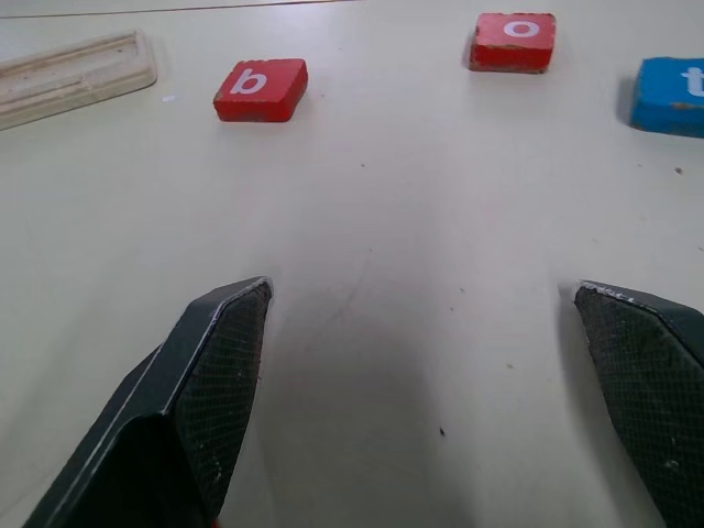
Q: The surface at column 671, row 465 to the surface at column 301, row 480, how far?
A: 6.3 cm
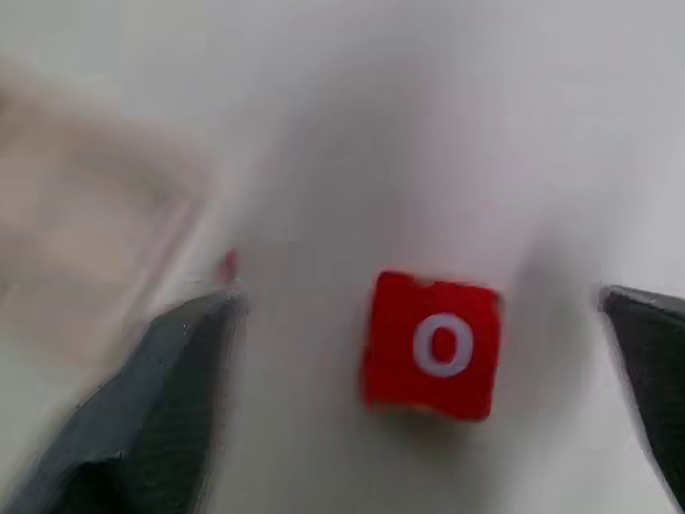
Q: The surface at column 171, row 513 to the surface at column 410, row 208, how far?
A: 9.8 cm
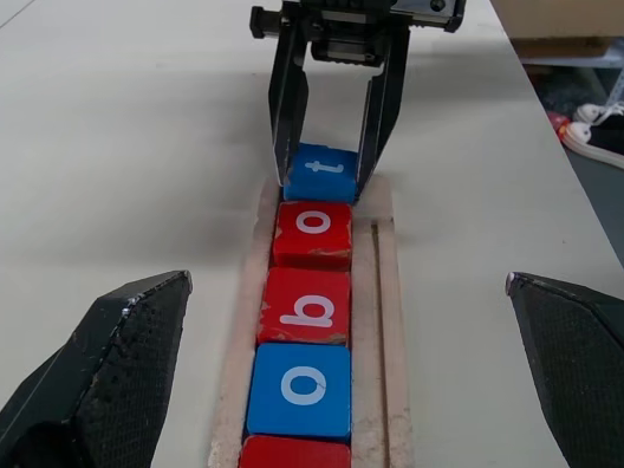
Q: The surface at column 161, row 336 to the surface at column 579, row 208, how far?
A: 21.1 cm
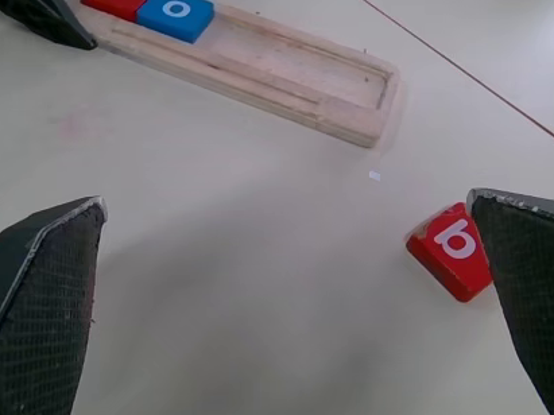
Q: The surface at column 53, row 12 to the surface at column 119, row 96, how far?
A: 5.0 cm
